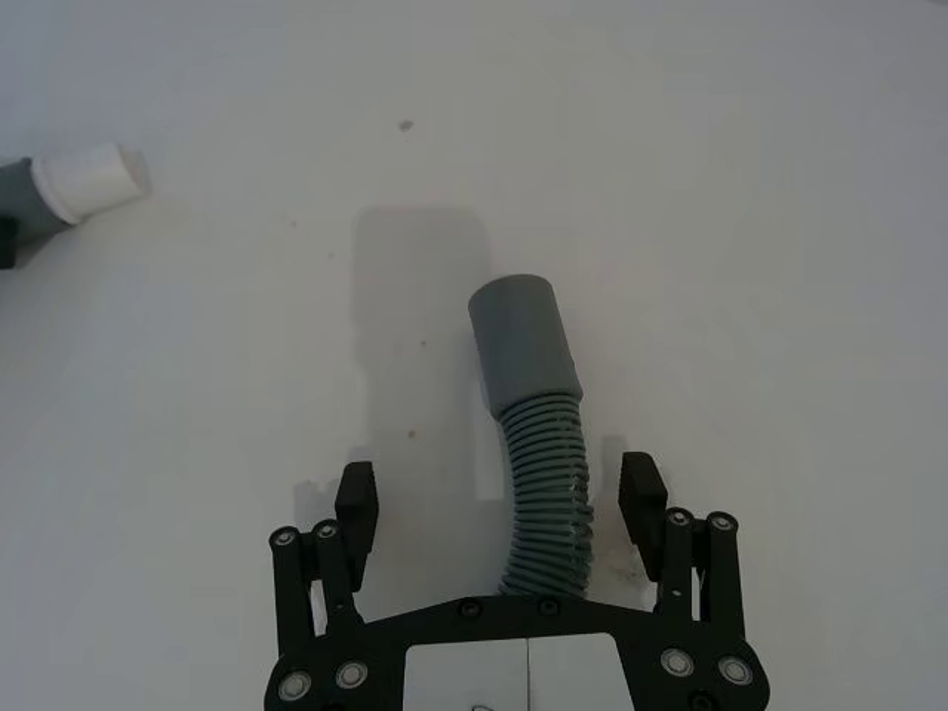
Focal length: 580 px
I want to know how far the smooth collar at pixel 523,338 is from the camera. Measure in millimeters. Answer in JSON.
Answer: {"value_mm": 169}
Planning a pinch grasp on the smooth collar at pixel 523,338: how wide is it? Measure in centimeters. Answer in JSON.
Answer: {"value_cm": 2.7}
